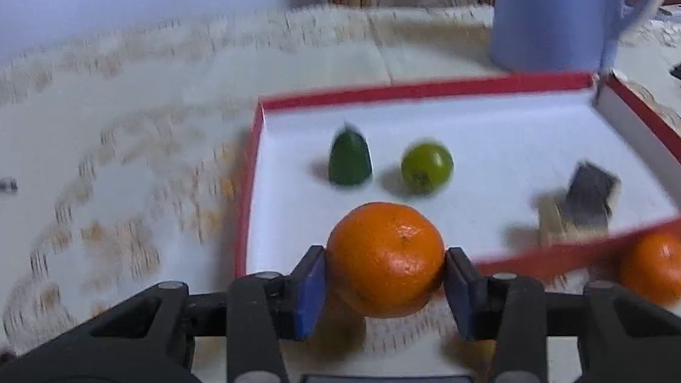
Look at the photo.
Input: If the orange at [386, 250] were moved to exactly where the dark green fruit at [349, 160] is, would it look bigger in the photo?
Output: no
Input: Printing this photo line by line beginning at the top, would the orange at [386, 250] start printing earlier than the dark green fruit at [349, 160]?
Output: no
